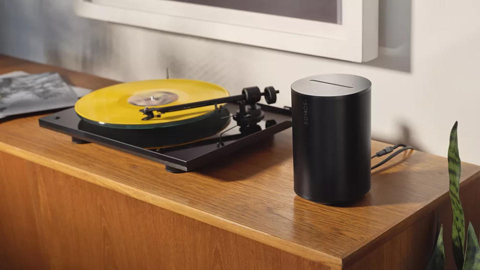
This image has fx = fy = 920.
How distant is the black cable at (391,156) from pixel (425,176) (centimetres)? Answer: 8.6cm
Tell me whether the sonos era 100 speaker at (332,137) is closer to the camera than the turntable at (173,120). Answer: yep
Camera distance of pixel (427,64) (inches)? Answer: 65.1in
